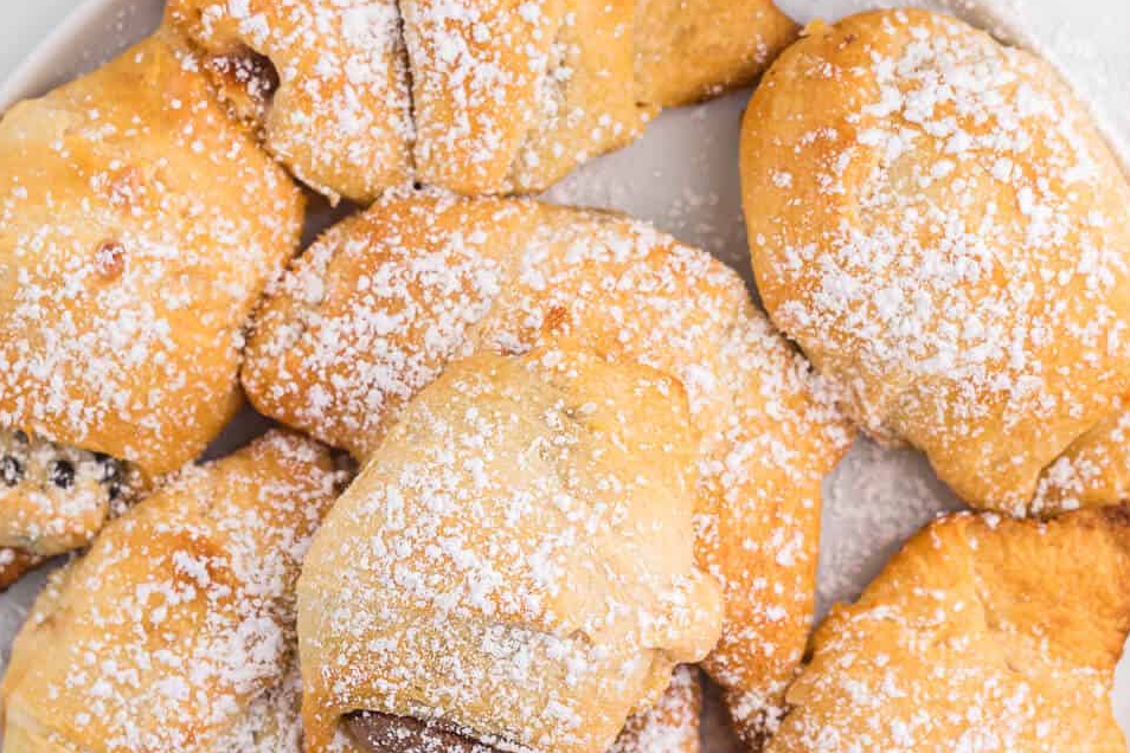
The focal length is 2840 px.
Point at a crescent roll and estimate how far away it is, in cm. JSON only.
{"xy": [469, 33], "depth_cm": 49.5}
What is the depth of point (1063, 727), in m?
0.502
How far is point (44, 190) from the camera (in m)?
0.495
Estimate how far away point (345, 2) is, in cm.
49.8
